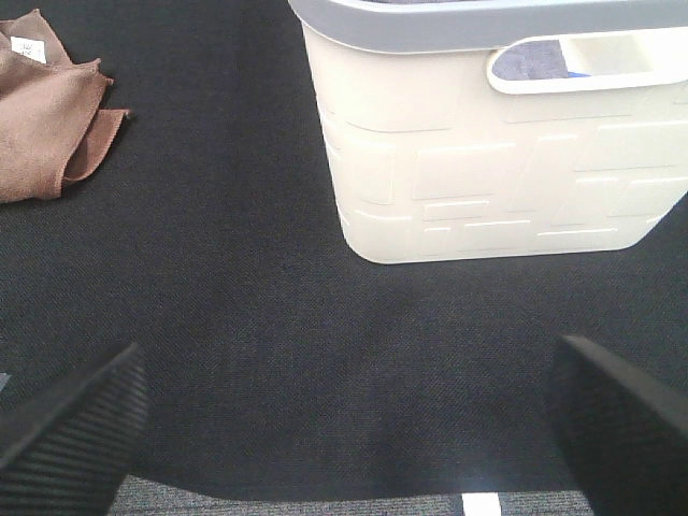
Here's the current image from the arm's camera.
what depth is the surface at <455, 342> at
Estimated at 35.8 cm.
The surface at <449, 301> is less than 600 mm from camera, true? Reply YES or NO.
YES
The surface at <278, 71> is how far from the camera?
It's roughly 51.1 cm from the lens.
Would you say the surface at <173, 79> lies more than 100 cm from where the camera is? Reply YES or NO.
NO
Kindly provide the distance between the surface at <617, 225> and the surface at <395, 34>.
roughly 23.2 cm
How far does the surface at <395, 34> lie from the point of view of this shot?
Roughly 20.6 cm from the viewpoint.
